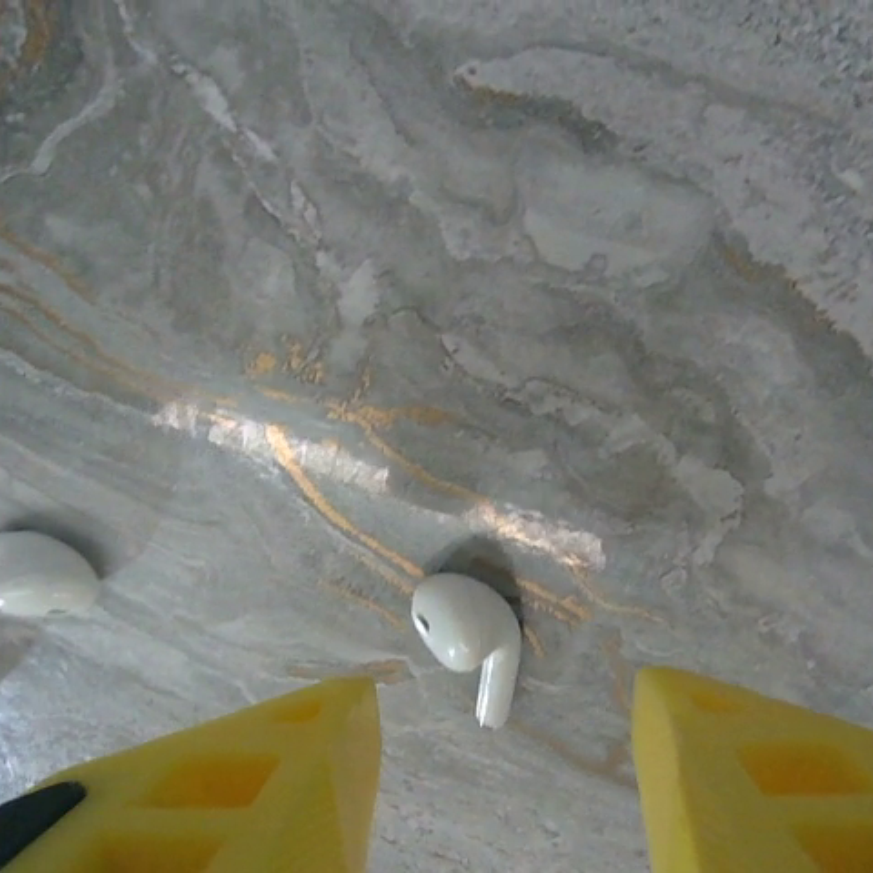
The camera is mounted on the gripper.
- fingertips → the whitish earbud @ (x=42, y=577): 0.086 metres
